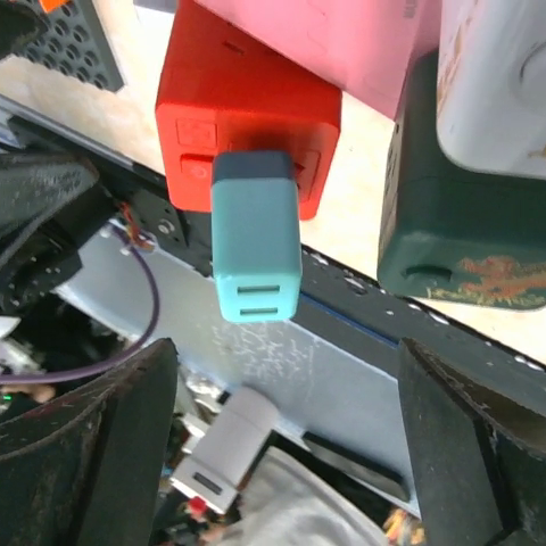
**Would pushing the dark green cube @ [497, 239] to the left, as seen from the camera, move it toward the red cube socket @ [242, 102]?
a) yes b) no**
a

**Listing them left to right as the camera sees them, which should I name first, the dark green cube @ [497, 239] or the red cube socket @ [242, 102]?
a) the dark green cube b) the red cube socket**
b

